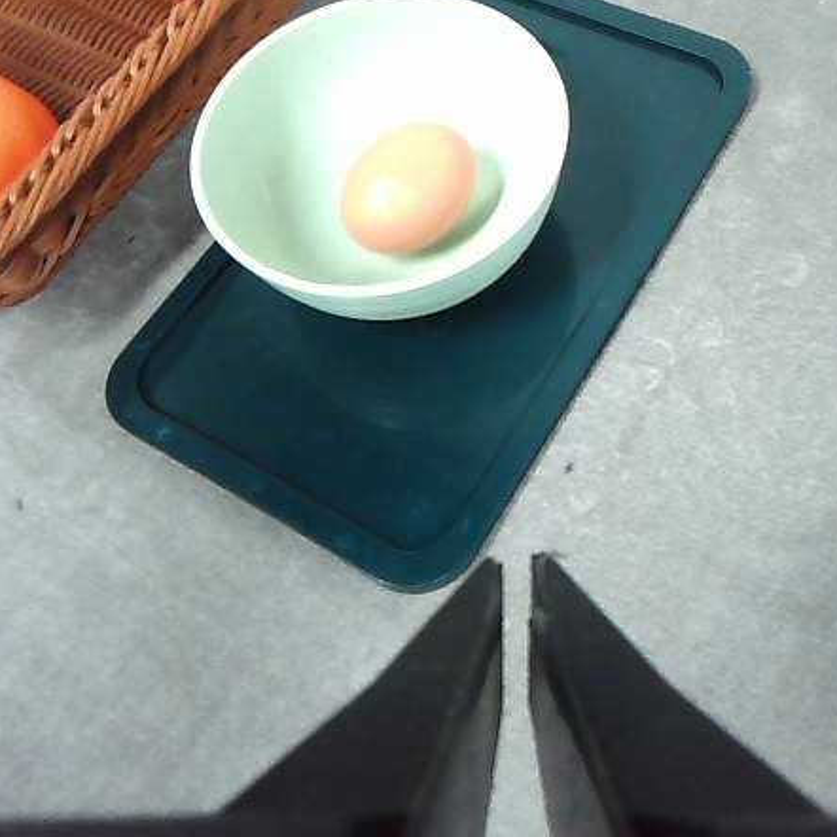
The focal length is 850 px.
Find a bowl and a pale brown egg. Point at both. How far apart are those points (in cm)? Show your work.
Bowl: at (281, 156), depth ≈ 32.9 cm
Pale brown egg: at (408, 186), depth ≈ 31.6 cm
Difference in the image plane ≈ 5.2 cm
Depth difference = 32.9 - 31.6 = 1.3 cm
Distance = √(difference in the image plane² + depth difference²) = √(5.2² + 1.3²) = 5.4 cm
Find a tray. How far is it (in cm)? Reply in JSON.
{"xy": [463, 404], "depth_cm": 31.9}
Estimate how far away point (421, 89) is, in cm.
34.0
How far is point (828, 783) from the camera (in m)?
0.259
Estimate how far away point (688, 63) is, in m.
0.377
